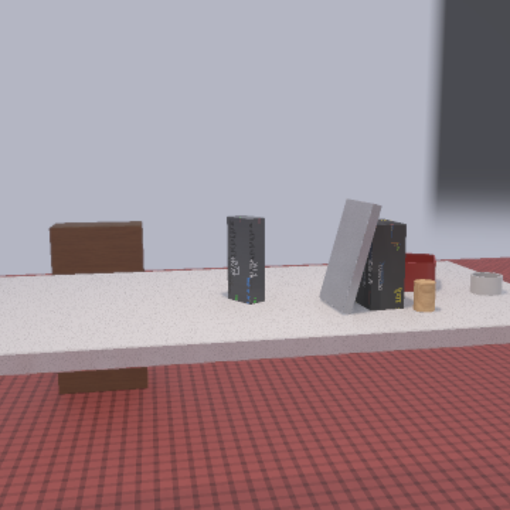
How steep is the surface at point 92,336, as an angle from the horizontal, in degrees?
0 degrees.
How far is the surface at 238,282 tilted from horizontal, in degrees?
90 degrees.
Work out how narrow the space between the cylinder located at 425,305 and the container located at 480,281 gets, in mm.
146 millimetres.
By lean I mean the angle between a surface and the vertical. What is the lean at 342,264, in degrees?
16 degrees.
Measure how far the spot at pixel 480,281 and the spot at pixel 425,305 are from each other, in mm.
176 millimetres.
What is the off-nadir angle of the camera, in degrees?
81 degrees.
